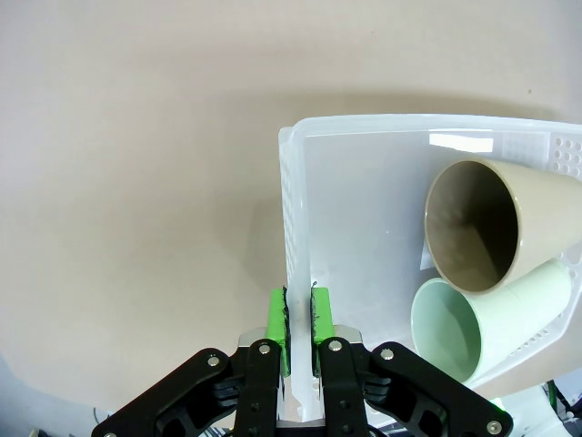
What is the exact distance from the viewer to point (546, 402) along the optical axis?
0.478 m

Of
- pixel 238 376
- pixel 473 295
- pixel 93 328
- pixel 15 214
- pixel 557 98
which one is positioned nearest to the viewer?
pixel 238 376

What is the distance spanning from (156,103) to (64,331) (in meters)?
0.290

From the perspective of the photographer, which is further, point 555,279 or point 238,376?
point 555,279

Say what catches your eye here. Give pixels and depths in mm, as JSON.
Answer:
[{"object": "thin basket wall", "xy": [296, 209], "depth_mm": 166}, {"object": "brown cup", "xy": [473, 228], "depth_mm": 227}]

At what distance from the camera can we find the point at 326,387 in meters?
0.089

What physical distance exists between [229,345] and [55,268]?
7.92 inches

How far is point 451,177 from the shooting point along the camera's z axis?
0.214 m

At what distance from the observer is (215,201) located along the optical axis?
25.8 centimetres

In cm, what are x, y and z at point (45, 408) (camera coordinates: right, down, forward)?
(-55.3, 41.6, 50.3)

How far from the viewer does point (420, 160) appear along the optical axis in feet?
0.745

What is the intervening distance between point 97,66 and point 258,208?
180mm

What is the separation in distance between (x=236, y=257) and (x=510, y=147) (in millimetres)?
250

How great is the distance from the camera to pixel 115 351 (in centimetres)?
32.1

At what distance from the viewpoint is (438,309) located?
0.244 meters

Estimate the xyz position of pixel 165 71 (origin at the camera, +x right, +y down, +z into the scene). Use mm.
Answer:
(-94, -114, 219)

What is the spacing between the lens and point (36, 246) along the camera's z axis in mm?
270
